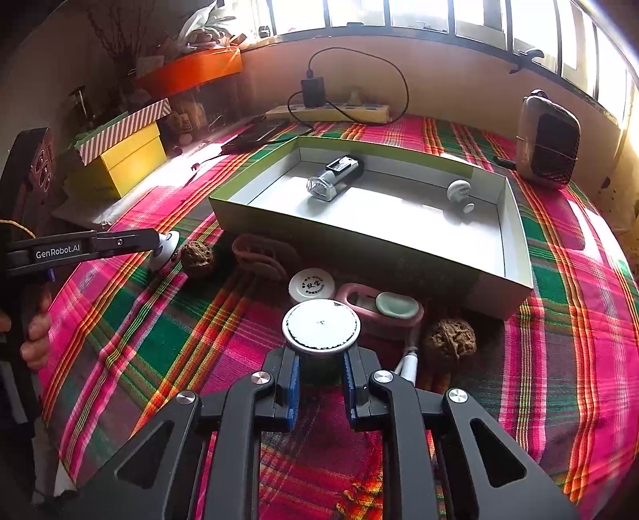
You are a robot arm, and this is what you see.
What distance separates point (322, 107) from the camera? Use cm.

42.2

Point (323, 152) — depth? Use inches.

10.5

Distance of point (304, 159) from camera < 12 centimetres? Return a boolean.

False

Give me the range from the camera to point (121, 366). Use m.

0.128

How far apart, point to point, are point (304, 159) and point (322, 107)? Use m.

0.236

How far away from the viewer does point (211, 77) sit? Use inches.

15.0

